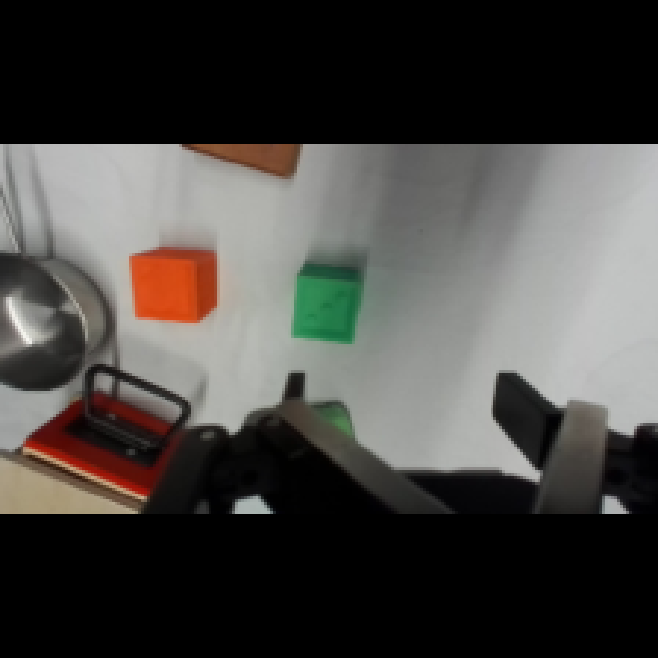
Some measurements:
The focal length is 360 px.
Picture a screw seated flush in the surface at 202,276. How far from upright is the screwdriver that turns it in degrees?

Approximately 86 deg

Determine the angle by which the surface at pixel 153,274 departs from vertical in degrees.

Approximately 88 deg

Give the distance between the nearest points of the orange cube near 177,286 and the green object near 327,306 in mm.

Approximately 80 millimetres

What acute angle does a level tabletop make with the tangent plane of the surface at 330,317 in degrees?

Approximately 2 deg

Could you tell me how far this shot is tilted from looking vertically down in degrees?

Approximately 18 deg

